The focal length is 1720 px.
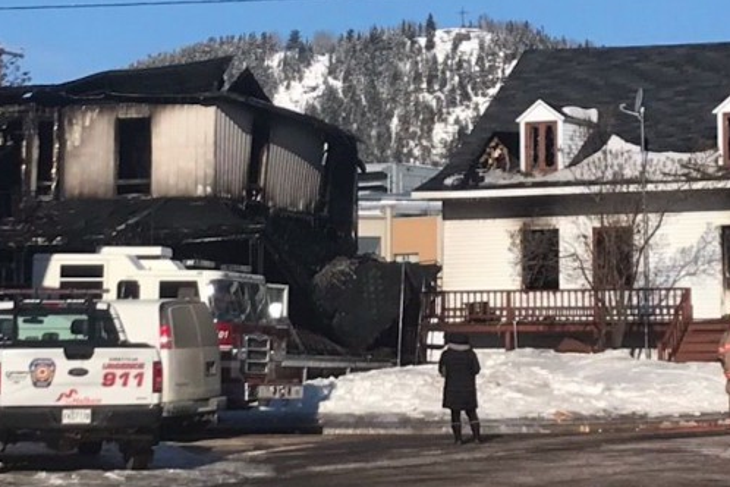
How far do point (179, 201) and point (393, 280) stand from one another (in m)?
5.67

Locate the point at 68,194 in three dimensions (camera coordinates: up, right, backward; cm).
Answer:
(123, -745, -4323)

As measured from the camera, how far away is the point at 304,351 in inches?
1399

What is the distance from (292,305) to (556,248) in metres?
7.69

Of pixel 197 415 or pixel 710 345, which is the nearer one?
pixel 197 415

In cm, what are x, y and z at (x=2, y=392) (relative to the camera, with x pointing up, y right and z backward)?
(-157, -383, -1822)

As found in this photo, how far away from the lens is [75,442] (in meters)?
18.7

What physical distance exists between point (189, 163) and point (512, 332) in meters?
9.06

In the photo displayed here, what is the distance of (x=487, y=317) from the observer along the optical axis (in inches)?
1712

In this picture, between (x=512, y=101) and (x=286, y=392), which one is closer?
(x=286, y=392)

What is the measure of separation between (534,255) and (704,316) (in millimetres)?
4569

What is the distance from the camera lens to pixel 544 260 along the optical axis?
4415 cm

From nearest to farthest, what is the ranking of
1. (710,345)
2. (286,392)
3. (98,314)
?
(98,314)
(286,392)
(710,345)

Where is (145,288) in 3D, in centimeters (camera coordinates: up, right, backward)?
(-72, -354, -2783)

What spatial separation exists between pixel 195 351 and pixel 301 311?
16.7 metres

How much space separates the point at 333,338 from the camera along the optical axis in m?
40.8

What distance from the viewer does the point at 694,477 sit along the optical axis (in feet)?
52.4

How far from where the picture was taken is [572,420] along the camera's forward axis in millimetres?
28818

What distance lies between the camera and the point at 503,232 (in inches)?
1758

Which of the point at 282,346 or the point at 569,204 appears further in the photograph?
the point at 569,204

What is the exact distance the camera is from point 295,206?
45.7m

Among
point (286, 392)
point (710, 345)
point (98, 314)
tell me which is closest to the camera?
point (98, 314)

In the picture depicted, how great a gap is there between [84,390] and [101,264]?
10.4 meters
